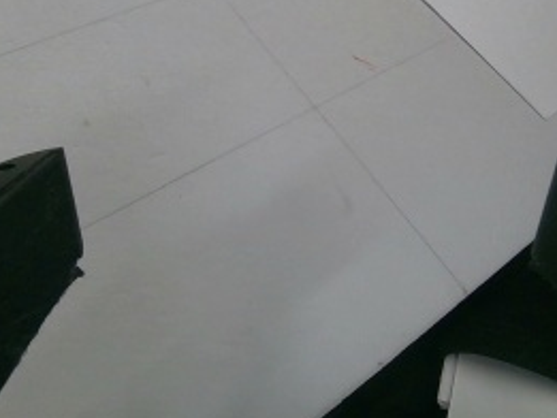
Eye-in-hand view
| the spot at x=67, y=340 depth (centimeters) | 16.1 |
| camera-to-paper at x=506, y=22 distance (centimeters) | 27.0 |
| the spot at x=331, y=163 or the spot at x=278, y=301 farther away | spot at x=331, y=163 |
